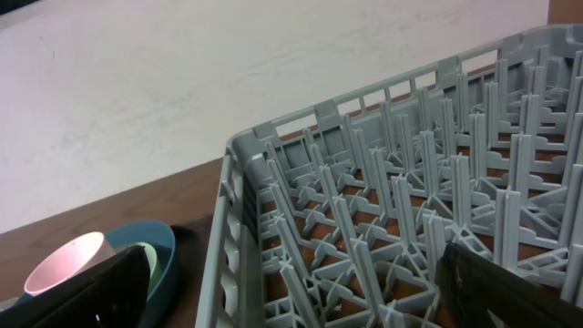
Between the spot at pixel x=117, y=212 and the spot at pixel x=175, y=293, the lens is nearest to the spot at pixel x=175, y=293.
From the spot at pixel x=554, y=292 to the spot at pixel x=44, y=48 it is seventy-six centimetres.
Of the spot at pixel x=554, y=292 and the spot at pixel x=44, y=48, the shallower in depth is the spot at pixel x=554, y=292.
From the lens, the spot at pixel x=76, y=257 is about thirty-two centimetres away.
